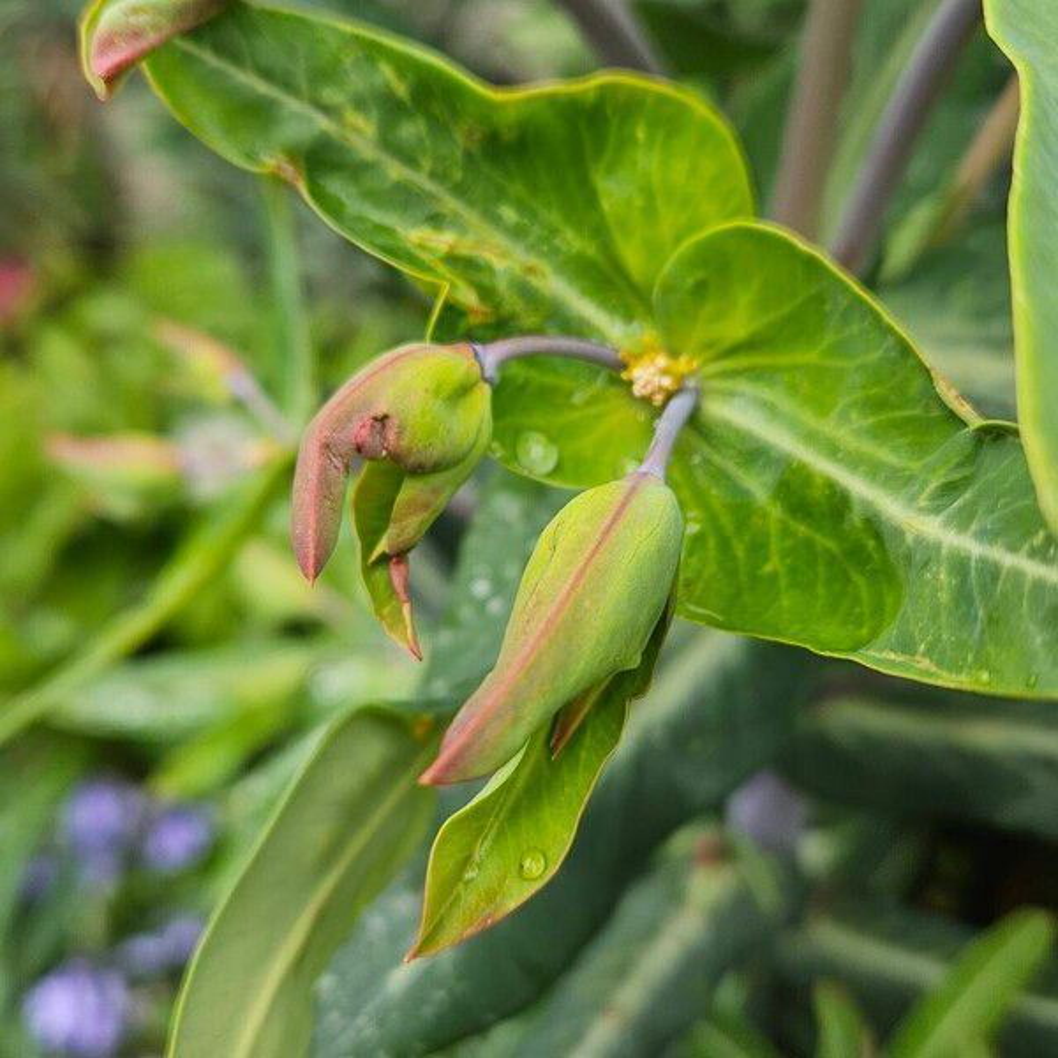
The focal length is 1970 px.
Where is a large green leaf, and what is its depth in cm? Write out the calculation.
Position in the image: (609, 852)
Edges: (320, 1057), (799, 655)
Span in pixels = sqrt((799 - 320)**2 + (1057 - 655)**2) = 625 px
Physical span ~ 6.9 cm
Distance from the camera = focal length * physical span / span in pixels = 1970 * 6.9 / 625 = 21.7 cm
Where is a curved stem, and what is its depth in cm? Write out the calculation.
Position in the image: (543, 350)
Edges: (475, 353), (616, 351)
Span in pixels = sqrt((616 - 475)**2 + (353 - 351)**2) = 141 px
Physical span ~ 1.2 cm
Distance from the camera = focal length * physical span / span in pixels = 1970 * 1.2 / 141 = 16.8 cm
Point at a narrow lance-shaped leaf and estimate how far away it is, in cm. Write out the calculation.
Position in the image: (524, 817)
Edges: (415, 954), (665, 623)
Span in pixels = sqrt((665 - 415)**2 + (954 - 623)**2) = 415 px
Physical span ~ 3.3 cm
Distance from the camera = focal length * physical span / span in pixels = 1970 * 3.3 / 415 = 15.7 cm
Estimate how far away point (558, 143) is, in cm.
18.5
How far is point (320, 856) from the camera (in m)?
0.19
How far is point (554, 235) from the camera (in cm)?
18.7
